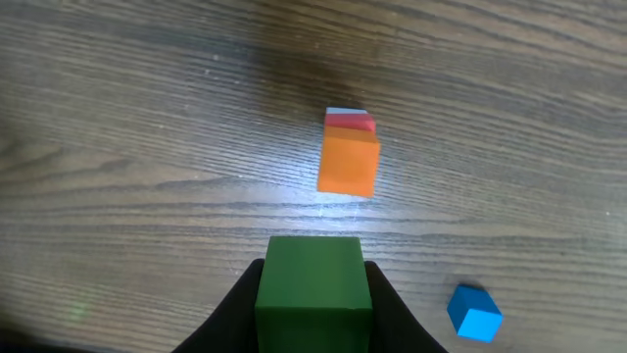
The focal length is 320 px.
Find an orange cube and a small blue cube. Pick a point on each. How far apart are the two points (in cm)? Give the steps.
Orange cube: pixel (349, 164), depth ≈ 14.3 cm
Small blue cube: pixel (475, 313), depth ≈ 22.9 cm
Gap across the image ≈ 14.4 cm
Depth gap = 22.9 - 14.3 = 8.6 cm
Straight-line distance = √(gap across the image² + depth gap²) = √(14.4² + 8.6²) = 16.8 cm
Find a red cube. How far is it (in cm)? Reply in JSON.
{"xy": [351, 124], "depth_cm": 16.4}
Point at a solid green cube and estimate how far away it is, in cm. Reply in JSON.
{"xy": [314, 287], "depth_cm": 8.0}
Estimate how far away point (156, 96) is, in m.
0.21
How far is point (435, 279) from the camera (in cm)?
25.0
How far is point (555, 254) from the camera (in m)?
0.24
